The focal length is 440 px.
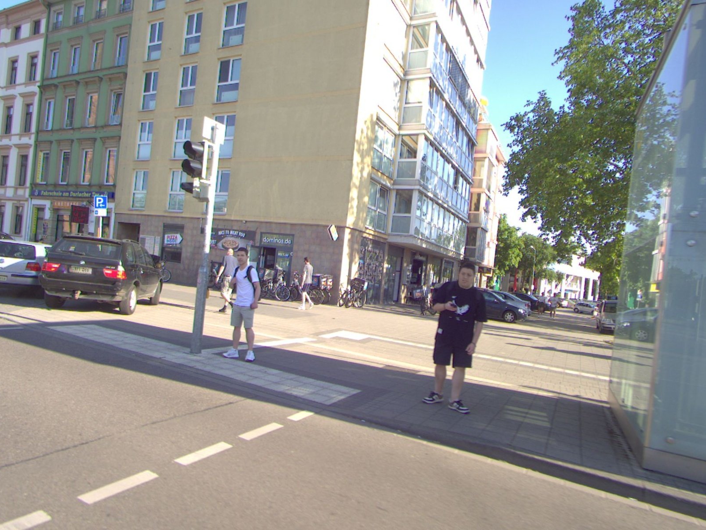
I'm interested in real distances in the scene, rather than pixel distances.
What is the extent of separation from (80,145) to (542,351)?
28887 mm

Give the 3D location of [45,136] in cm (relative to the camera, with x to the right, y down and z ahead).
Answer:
(-2056, -827, 2937)

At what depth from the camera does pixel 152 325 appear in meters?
9.55

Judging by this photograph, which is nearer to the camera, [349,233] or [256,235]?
[349,233]

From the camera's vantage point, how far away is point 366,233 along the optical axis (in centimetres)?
2024

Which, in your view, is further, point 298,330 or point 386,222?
point 386,222

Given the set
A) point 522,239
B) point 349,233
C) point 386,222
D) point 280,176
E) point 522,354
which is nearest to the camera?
point 522,354

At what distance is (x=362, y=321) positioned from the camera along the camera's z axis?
14.0 meters

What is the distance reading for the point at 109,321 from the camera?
30.8ft

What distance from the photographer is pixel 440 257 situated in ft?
103

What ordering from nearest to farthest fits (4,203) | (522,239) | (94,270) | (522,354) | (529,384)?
(529,384) < (94,270) < (522,354) < (4,203) < (522,239)

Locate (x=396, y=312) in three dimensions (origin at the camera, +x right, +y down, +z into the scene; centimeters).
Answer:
(187, 198, 1855)

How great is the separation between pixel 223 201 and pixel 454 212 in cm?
1431

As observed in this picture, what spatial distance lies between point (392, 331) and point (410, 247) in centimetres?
1234

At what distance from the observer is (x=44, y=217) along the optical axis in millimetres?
28989

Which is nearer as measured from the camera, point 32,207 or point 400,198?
point 400,198

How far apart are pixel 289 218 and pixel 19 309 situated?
1156cm

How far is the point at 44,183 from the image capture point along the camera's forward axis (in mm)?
29959

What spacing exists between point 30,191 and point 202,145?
30.5 metres

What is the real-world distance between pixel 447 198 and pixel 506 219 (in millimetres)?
33748

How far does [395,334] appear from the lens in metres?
12.1

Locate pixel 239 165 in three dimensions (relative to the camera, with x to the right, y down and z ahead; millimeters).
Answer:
(-5526, -4632, 21299)

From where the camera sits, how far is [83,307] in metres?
11.0
